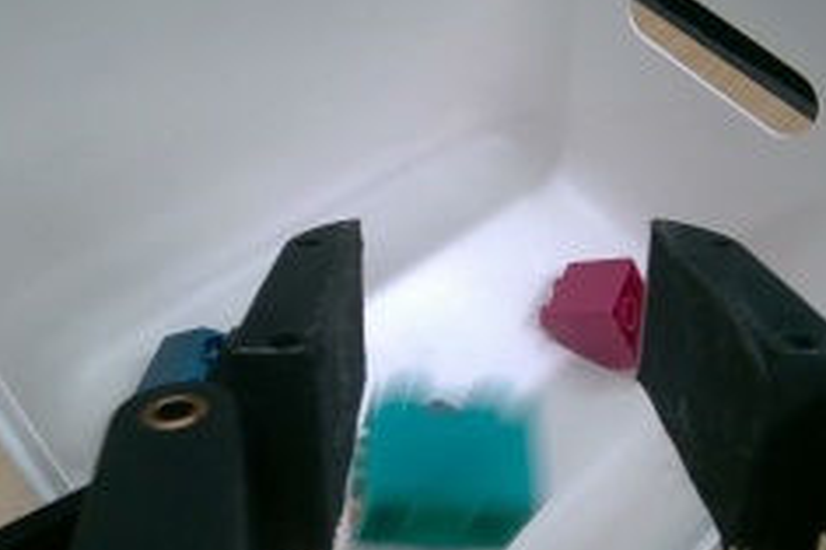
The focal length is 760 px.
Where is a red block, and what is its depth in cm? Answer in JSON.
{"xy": [593, 310], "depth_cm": 28.4}
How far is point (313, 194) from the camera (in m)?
0.310
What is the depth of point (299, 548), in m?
0.078
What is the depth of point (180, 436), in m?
0.066
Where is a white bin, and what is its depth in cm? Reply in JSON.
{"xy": [344, 47], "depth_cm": 26.6}
